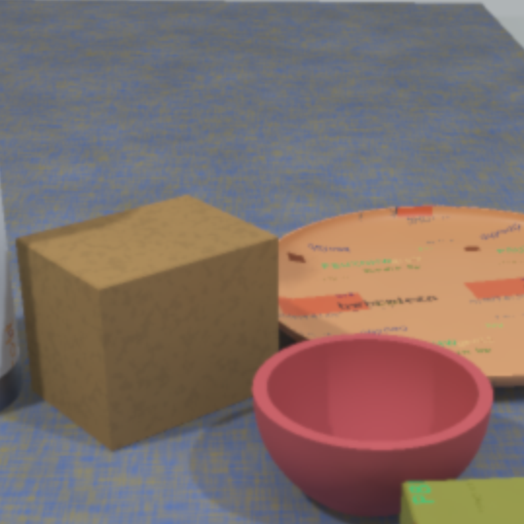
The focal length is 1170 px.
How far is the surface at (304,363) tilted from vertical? 5 deg
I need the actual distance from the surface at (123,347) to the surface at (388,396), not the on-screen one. 104 mm
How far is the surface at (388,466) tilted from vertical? 6 deg
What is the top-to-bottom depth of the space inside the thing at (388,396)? 38 mm
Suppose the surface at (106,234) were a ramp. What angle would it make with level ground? 0 deg
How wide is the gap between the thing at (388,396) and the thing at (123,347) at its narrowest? 34 mm
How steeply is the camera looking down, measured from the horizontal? 23 deg
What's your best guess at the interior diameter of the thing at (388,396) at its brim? 76 mm
